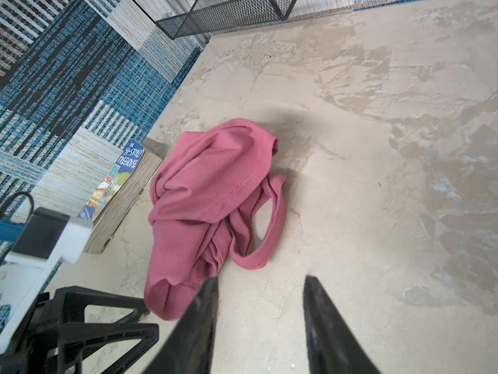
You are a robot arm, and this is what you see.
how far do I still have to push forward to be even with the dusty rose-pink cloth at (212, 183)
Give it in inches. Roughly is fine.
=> 6 inches in the pointing direction.
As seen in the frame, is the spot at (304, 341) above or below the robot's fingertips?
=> The spot at (304, 341) appears below the robot's fingertips in the frame.
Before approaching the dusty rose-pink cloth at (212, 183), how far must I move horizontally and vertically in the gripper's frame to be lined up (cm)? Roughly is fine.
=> It's 5 centimetres left and 6 centimetres down.
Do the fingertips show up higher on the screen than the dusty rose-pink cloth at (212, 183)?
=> No.
